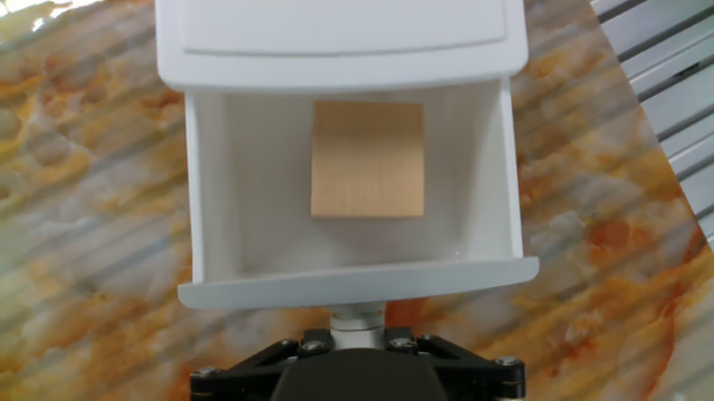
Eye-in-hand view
Q1. Could you check which is nearer to the camera, the wooden block at 366,158 or the spot at pixel 534,357? Reply in plain English.
A1. Closer: the wooden block at 366,158

Q2. what depth is the spot at pixel 87,20 at
Give it in inches. Reply in plain English.
A2. Close to 16.3 inches.

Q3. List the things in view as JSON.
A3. ["white drawer unit", "wooden block", "black gripper", "marble-patterned surface", "grey slatted surface"]

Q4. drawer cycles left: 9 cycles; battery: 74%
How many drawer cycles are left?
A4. There are 9 cycles left.

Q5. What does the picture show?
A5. A black gripper is at the handle of an open white drawer with a wooden block inside, on an orange and white marble-patterned surface.

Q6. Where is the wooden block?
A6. In the open white drawer

